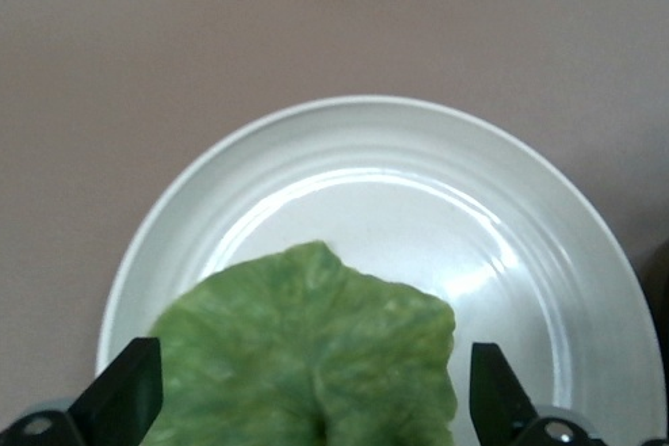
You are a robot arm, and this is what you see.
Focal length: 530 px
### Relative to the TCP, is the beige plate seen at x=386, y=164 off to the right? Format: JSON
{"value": true}

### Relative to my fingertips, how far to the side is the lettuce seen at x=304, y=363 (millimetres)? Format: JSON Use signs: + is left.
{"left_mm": 5}

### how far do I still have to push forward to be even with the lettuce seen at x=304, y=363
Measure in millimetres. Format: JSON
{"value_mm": 6}

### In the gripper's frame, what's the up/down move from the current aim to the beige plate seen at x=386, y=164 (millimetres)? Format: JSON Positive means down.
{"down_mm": -58}

